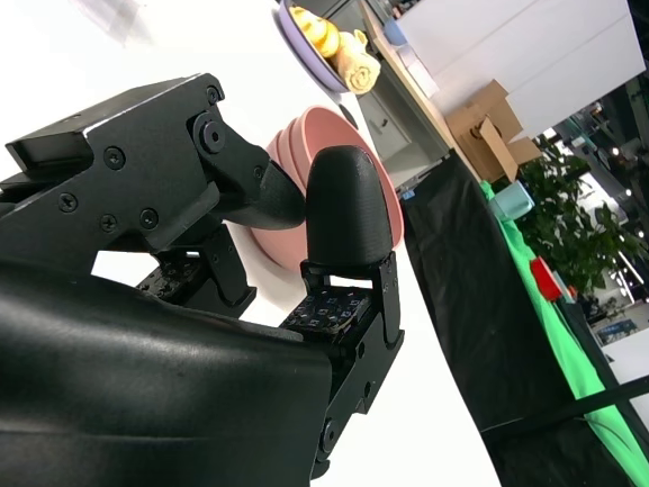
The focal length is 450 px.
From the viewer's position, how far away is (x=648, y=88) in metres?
3.84

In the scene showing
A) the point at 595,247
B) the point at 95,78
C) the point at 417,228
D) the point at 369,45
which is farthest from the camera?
the point at 595,247

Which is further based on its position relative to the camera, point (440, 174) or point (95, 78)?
point (440, 174)

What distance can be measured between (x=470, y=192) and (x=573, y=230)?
293.0 centimetres

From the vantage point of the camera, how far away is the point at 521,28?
2.01 meters

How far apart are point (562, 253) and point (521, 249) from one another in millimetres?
2804

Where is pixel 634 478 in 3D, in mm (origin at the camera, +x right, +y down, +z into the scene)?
(479, 363, 651)

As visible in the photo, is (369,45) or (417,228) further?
(369,45)

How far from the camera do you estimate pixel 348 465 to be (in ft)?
0.89

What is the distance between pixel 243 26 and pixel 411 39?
64.63 inches

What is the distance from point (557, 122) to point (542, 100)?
17.1 centimetres

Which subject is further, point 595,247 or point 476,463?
point 595,247

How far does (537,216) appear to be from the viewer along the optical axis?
359.3 centimetres

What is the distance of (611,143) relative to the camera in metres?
4.10

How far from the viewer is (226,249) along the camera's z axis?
0.12m

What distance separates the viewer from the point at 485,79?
2164mm

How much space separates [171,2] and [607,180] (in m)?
4.68

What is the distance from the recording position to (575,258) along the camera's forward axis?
3.37 meters

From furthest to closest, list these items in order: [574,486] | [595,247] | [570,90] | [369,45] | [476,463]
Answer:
[595,247] > [570,90] > [369,45] > [574,486] > [476,463]

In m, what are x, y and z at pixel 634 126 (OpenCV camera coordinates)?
(2.888, -1.090, 4.010)

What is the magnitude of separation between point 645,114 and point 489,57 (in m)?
2.86

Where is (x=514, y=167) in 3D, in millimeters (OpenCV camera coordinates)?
(938, -377, 2161)

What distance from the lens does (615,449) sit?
0.68 m
